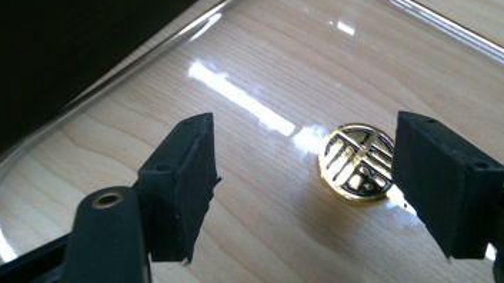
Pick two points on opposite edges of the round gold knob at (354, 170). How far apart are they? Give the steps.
Real span: about 3.9 cm
Edges: (353, 199), (356, 123)
Span in the image = sqrt((356 - 353)^2 + (199 - 123)^2) = 76 px
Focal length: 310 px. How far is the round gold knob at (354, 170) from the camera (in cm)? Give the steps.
Depth = focal length * real span / span in the image = 310 * 3.9 / 76 = 15.9 cm
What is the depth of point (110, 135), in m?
0.15
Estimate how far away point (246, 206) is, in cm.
13.7
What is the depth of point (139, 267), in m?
0.05
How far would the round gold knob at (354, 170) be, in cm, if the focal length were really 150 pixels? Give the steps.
Depth = focal length * real span / span in the image = 150 * 3.9 / 76 = 7.7 cm
